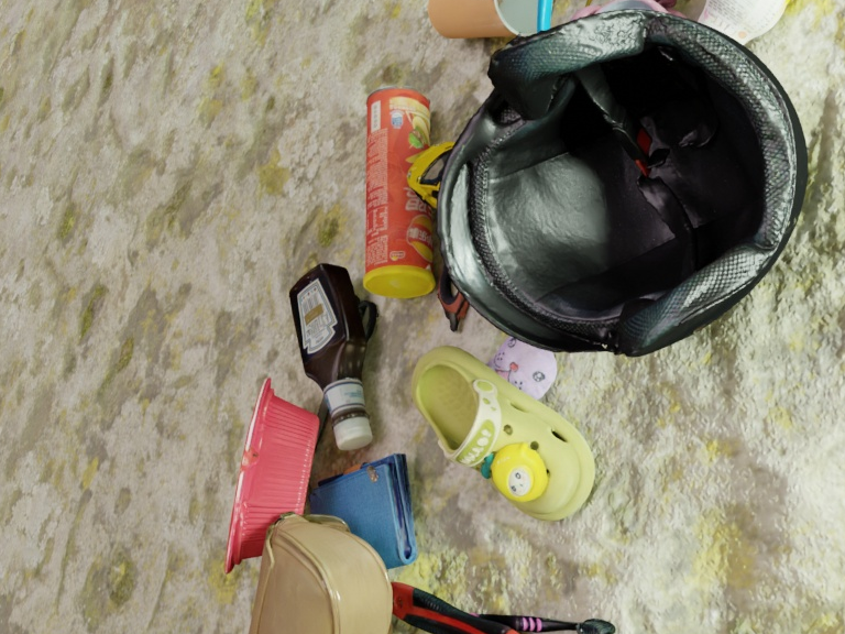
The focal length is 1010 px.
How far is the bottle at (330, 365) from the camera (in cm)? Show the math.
Opposite edges: (324, 264), (361, 448)
True span parallel to the image plane ≈ 19.5 cm
Apparent span = √((361 − 324)² + (448 − 264)²) = 188 px
Distance from the camera = focal length × true span / apparent span = 1010 × 19.5 / 188 = 104.8 cm
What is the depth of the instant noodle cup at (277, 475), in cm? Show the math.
Opposite edges: (268, 378), (230, 571)
True span parallel to the image plane ≈ 19.7 cm
Apparent span = √((268 − 230)² + (571 − 378)²) = 197 px
Distance from the camera = focal length × true span / apparent span = 1010 × 19.7 / 197 = 101.0 cm
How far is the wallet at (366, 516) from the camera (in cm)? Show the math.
Opposite edges: (389, 455), (389, 569)
True span parallel to the image plane ≈ 11.1 cm
Apparent span = 569 − 455 = 114 px
Distance from the camera = focal length × true span / apparent span = 1010 × 11.1 / 114 = 98.3 cm
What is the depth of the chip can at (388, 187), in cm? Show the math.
Opposite edges: (399, 88), (399, 298)
True span parallel to the image plane ≈ 21.7 cm
Apparent span = 298 − 88 = 210 px
Distance from the camera = focal length × true span / apparent span = 1010 × 21.7 / 210 = 104.4 cm
